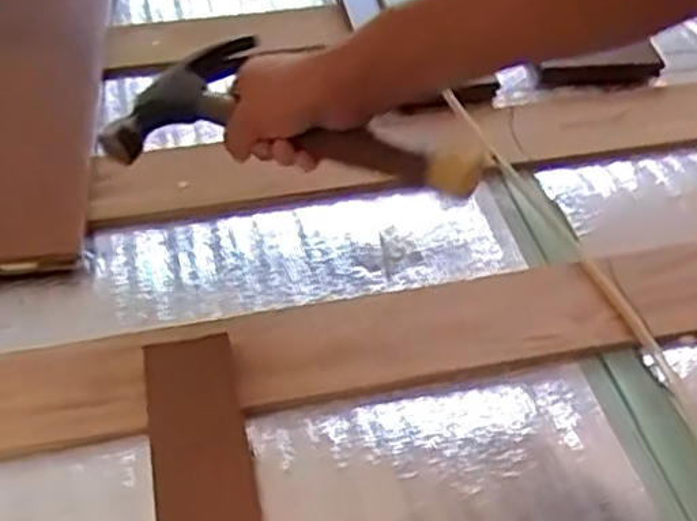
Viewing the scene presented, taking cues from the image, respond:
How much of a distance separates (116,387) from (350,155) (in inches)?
9.06

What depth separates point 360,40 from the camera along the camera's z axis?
54.3 centimetres

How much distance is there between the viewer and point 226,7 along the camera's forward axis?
0.960 metres

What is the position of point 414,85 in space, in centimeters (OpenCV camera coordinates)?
(4.4, -11.7, 55.7)

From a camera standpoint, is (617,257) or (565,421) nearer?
(565,421)

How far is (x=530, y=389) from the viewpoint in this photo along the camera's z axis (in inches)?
23.36

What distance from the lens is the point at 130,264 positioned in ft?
2.164

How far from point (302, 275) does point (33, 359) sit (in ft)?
0.690

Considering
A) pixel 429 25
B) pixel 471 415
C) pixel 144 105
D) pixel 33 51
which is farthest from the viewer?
pixel 33 51

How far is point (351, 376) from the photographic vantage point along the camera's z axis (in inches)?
23.17

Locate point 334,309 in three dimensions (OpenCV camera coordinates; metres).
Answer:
(-0.011, 0.036, 0.626)

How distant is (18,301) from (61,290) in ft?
0.109

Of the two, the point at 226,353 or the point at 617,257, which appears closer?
the point at 226,353

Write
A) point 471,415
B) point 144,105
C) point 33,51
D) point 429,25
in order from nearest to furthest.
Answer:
point 429,25 → point 471,415 → point 144,105 → point 33,51

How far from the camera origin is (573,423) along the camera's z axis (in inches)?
22.82

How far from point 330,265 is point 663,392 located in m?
0.258

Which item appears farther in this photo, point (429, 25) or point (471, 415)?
point (471, 415)

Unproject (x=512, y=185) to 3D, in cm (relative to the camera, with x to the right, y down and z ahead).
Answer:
(14.1, -6.5, 73.0)

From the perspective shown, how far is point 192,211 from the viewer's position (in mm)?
703

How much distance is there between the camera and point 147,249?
67.2 centimetres

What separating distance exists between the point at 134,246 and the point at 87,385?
0.142m

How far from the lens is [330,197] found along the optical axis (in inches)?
28.29

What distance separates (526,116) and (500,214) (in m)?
0.134
